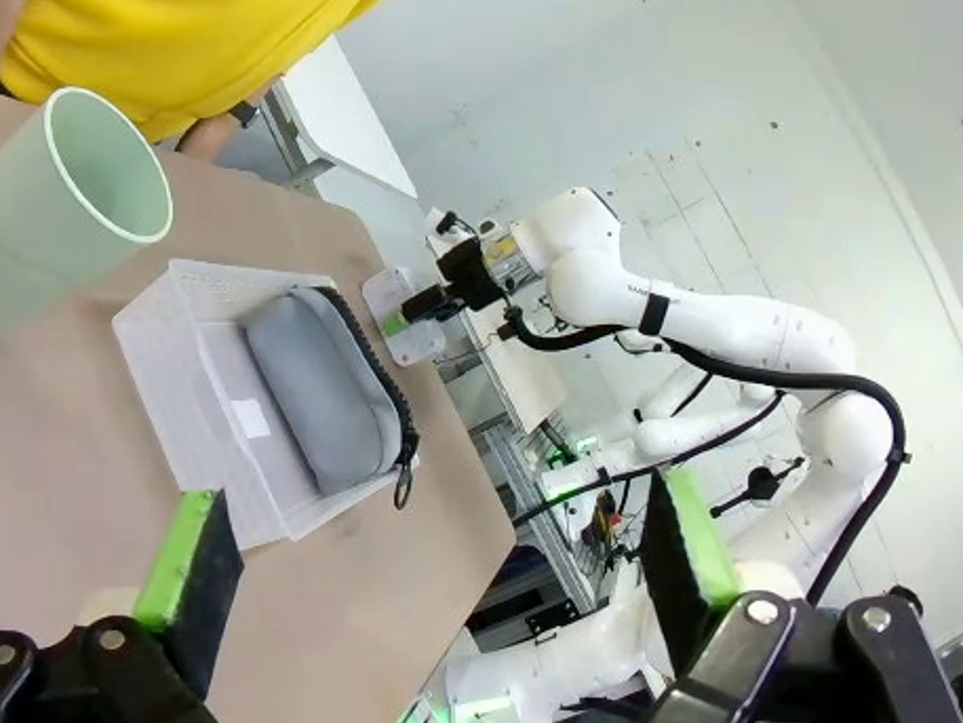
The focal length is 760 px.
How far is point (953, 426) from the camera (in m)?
2.558
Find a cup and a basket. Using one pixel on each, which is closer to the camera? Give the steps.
Cup: at (70, 199), depth ~ 31.7 cm
Basket: at (220, 426), depth ~ 50.2 cm
Compare the depths: 31.7 < 50.2
Answer: cup
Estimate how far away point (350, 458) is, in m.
0.676
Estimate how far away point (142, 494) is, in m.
0.488
